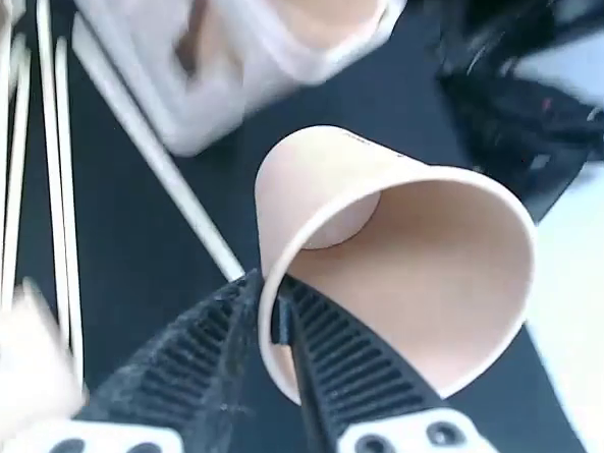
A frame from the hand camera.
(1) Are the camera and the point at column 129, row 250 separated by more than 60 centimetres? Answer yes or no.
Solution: no
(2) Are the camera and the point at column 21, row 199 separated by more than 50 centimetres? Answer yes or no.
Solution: no
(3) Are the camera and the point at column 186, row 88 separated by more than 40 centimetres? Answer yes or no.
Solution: no
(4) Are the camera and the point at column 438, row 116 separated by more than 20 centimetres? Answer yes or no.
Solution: yes
